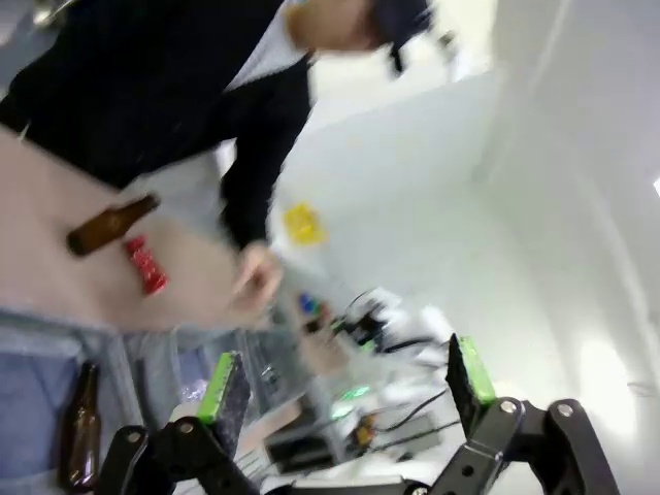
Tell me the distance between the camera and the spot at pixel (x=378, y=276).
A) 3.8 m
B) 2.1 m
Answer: A
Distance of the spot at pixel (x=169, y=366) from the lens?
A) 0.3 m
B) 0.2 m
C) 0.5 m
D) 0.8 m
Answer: C
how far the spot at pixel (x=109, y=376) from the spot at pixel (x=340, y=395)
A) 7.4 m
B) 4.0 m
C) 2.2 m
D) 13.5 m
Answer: C
